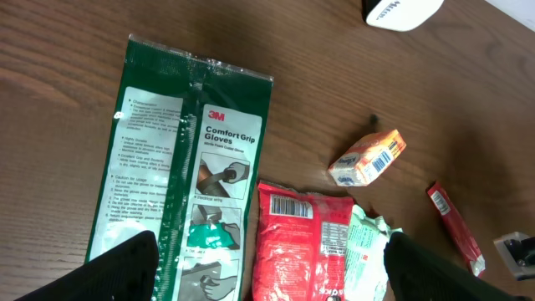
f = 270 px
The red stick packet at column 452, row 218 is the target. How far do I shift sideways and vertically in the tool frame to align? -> Right by 251 millimeters, then down by 173 millimeters.
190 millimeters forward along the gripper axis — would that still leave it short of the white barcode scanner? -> Yes.
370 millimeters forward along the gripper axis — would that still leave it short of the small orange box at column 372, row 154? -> No.
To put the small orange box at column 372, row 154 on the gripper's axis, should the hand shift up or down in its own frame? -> Down.
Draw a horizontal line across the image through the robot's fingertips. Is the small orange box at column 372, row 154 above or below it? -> Above.
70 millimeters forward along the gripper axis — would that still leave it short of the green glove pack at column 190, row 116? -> Yes.
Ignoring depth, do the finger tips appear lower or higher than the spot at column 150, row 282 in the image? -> Higher.
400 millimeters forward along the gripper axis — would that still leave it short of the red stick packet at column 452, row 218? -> No.
